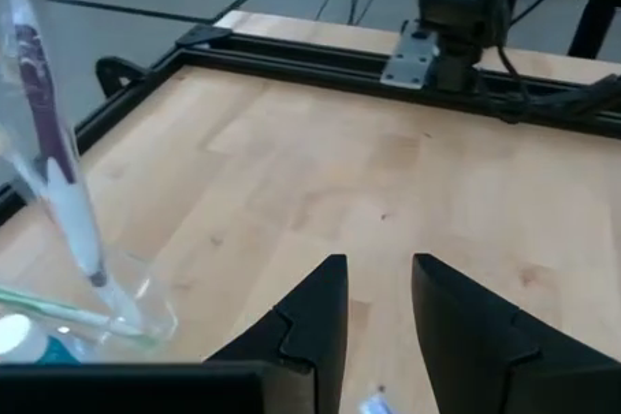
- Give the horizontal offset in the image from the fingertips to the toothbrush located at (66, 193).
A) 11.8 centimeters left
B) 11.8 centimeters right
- A
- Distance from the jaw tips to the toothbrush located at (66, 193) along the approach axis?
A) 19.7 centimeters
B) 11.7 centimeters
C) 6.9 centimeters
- C
